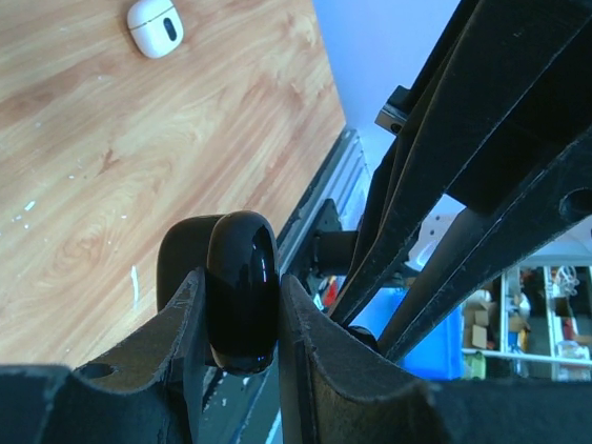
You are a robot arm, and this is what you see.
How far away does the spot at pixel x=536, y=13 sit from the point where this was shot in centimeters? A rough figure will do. 11 centimeters
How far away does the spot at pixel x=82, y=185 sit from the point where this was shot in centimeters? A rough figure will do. 31 centimeters
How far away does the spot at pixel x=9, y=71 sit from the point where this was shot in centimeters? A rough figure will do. 27 centimeters
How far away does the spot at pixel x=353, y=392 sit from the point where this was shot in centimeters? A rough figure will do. 6 centimeters
